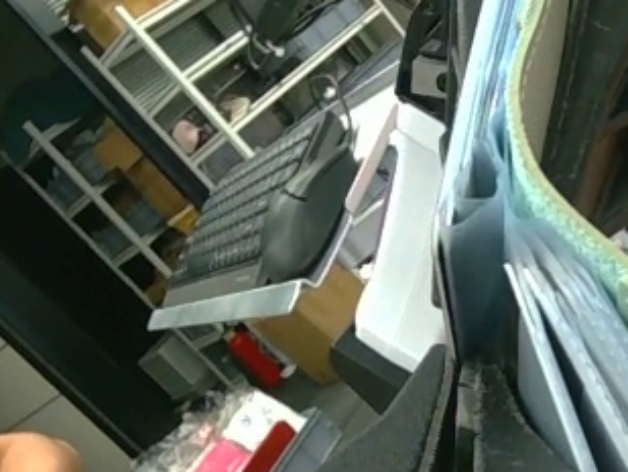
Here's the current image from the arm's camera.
Q1. Depth reading at the spot at pixel (549, 296)?
A) 112 mm
B) 48 mm
C) 73 mm
D) 171 mm
A1. A)

Q2. Depth reading at the spot at pixel (106, 255)?
A) 4656 mm
B) 11257 mm
C) 7240 mm
D) 2995 mm
A2. A)

Q3. Depth reading at the spot at pixel (7, 141)?
A) 9104 mm
B) 4599 mm
A3. B)

